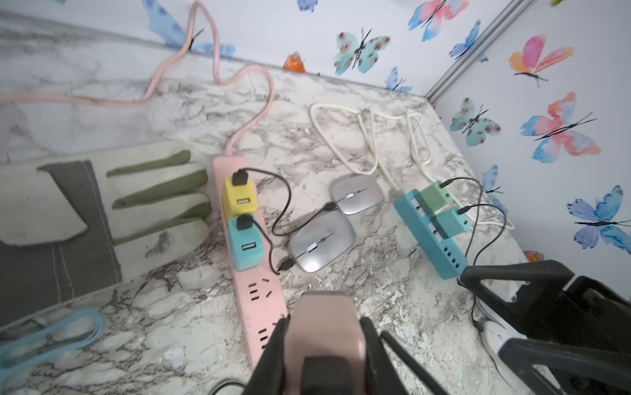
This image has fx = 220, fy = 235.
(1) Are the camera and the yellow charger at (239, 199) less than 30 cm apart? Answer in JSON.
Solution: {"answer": true}
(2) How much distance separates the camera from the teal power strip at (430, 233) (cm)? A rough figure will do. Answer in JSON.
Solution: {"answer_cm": 39}
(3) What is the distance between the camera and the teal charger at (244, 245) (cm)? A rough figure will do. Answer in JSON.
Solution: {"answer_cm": 20}
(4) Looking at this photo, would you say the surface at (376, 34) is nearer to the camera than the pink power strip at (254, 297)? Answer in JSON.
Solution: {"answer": false}
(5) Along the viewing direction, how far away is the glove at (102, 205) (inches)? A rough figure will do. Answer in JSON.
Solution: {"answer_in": 9}
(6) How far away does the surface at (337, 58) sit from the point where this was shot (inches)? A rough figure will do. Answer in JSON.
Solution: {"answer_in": 20}
